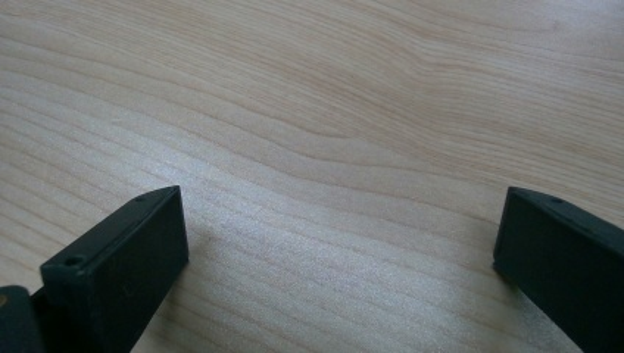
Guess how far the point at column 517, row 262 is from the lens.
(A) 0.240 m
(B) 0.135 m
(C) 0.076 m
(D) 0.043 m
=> (C) 0.076 m
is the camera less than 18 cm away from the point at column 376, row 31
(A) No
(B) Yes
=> (B) Yes
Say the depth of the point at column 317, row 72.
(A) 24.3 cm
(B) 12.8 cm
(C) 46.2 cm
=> (B) 12.8 cm
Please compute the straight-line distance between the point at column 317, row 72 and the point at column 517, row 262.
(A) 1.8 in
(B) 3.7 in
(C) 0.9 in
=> (B) 3.7 in
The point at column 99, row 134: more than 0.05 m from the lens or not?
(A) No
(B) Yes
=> (B) Yes
